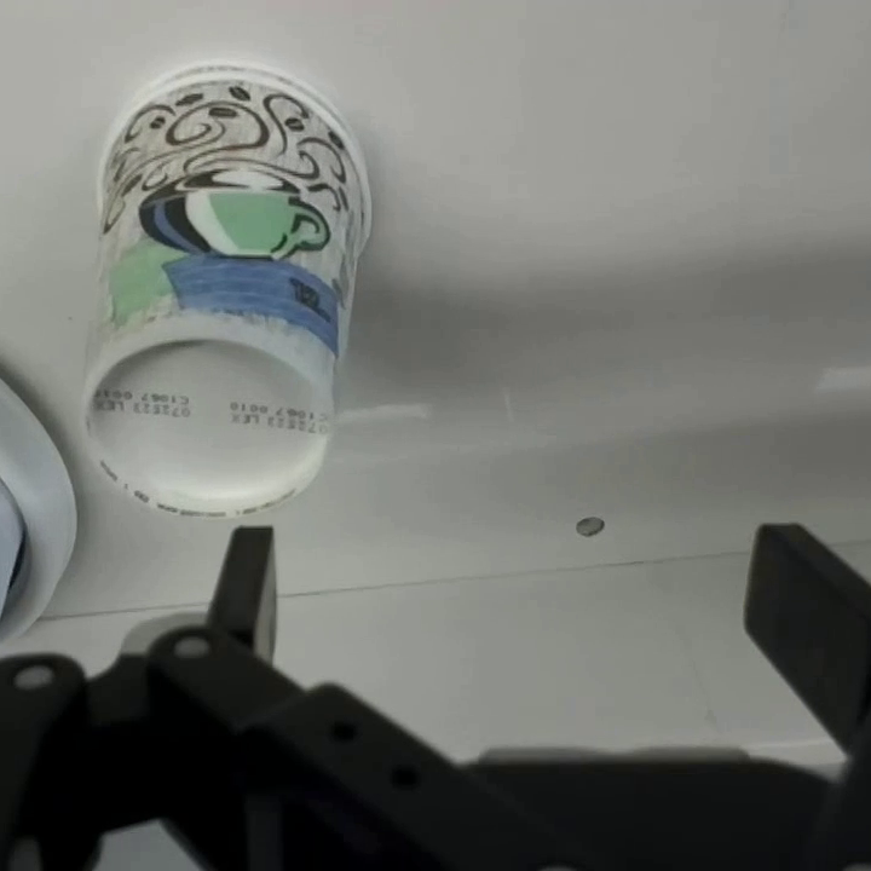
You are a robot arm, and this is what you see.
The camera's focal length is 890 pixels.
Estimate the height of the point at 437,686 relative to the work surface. 0.054 m
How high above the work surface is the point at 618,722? 0.082 m
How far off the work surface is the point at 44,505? 0.034 m
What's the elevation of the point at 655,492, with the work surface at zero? 0.000 m
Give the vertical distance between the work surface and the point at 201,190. 0.070 m
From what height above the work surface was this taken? 0.283 m
